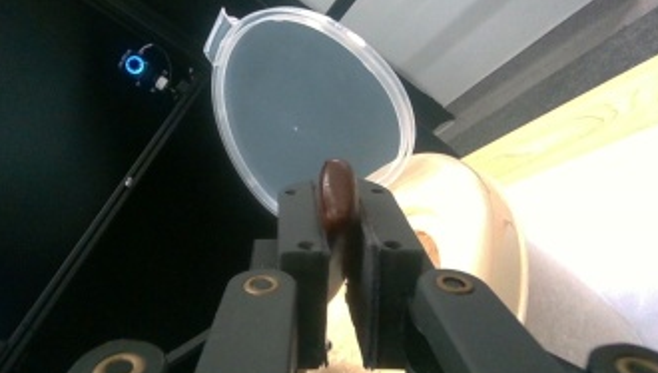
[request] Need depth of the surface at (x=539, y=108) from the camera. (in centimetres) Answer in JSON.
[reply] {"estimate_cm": 160.4}
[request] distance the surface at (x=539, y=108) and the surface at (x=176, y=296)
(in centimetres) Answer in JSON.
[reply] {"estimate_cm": 137.8}
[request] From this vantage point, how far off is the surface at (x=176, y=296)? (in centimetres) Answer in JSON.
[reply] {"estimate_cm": 120.3}
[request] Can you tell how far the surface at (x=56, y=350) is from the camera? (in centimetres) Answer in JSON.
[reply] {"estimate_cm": 99.0}
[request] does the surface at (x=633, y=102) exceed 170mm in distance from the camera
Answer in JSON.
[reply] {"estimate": true}
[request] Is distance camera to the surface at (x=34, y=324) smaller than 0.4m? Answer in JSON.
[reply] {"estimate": false}
